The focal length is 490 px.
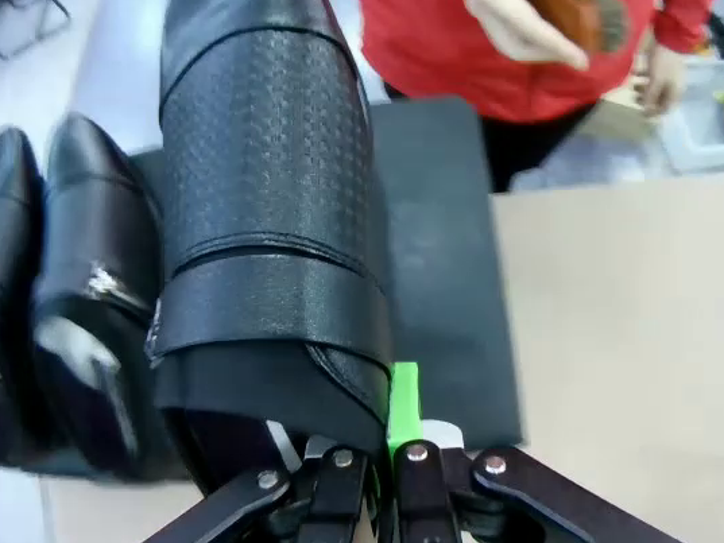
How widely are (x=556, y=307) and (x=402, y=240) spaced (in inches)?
6.56

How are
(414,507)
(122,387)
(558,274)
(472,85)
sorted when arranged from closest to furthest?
(414,507), (122,387), (558,274), (472,85)

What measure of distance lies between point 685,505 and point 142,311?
0.47 m

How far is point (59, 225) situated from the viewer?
29.3 cm

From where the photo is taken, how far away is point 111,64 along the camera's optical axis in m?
1.77

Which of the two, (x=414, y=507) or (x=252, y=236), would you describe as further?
(x=252, y=236)

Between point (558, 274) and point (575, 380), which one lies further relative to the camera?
point (558, 274)

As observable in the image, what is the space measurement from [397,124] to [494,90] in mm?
279

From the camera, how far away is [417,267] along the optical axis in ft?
1.09

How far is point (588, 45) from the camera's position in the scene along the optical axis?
323mm

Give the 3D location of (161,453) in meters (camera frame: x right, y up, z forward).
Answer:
(-0.123, -0.111, 0.268)

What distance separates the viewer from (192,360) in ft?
0.35

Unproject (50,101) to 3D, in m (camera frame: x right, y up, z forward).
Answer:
(-1.384, 0.738, 1.763)

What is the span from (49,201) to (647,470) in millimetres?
532

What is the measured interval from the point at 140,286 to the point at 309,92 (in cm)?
21.4

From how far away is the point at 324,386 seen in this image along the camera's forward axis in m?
0.11

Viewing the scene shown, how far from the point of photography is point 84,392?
0.26 metres

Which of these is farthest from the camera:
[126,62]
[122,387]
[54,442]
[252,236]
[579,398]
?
[126,62]

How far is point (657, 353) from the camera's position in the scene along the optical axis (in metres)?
0.38

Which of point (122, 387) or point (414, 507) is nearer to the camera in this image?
point (414, 507)

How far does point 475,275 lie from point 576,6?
219mm

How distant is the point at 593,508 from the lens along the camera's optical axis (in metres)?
0.08

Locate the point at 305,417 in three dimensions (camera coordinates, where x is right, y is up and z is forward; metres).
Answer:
(-0.013, -0.032, 0.106)
